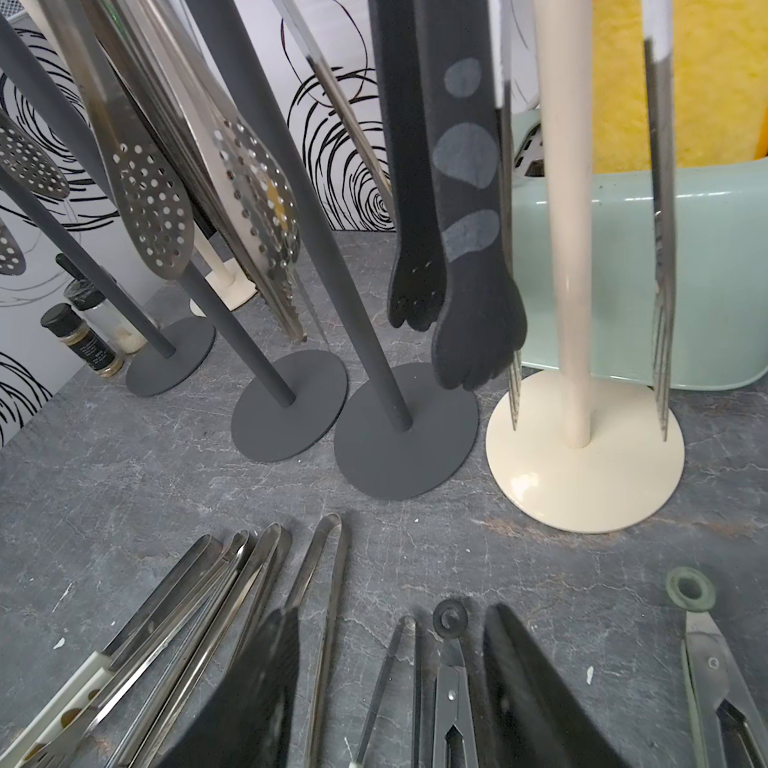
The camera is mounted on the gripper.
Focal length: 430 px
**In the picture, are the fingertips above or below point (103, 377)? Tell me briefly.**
In the picture, the fingertips are below point (103, 377).

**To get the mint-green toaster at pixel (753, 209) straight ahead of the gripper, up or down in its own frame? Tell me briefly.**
The gripper should go up.

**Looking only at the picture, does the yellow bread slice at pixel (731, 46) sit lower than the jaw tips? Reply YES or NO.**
NO.

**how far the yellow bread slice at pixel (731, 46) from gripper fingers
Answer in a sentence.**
The gap between the jaw tips and the yellow bread slice at pixel (731, 46) is about 29.2 cm.

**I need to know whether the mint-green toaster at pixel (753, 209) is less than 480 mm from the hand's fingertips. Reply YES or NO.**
YES

